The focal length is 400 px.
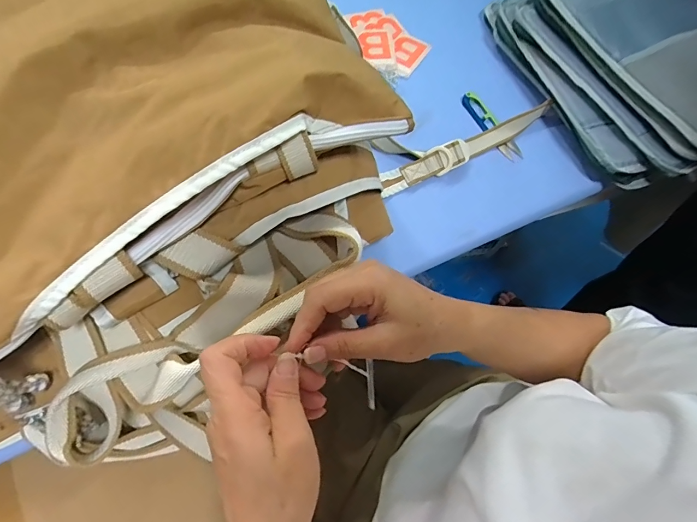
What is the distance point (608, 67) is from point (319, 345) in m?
0.495

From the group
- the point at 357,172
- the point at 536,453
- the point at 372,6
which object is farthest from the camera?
the point at 372,6

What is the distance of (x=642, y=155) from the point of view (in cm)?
47.0

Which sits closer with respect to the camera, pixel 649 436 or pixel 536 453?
pixel 649 436

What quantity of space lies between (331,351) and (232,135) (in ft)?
0.520

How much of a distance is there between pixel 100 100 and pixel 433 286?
0.999m

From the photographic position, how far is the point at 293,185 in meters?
0.323

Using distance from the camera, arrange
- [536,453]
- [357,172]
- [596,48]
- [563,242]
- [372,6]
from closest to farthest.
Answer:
1. [536,453]
2. [357,172]
3. [596,48]
4. [372,6]
5. [563,242]

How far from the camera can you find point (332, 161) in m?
0.345

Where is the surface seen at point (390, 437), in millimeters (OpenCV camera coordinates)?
(53, 220, 497)

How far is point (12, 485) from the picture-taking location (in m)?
0.388

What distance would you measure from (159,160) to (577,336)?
348mm

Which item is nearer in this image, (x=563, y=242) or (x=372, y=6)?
(x=372, y=6)

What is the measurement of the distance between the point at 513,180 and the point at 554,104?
12.3 centimetres

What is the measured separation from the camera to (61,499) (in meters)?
0.384

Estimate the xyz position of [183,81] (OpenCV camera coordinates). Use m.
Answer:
(-0.117, -0.128, 0.282)

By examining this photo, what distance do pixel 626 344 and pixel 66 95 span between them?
0.440m

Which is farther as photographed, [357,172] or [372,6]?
[372,6]

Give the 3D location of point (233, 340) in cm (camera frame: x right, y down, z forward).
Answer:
(-6.7, 4.6, 23.3)

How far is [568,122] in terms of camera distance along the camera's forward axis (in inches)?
20.09

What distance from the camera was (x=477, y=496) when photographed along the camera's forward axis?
254 millimetres

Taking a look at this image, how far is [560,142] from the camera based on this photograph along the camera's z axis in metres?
0.520

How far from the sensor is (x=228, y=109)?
0.884 feet
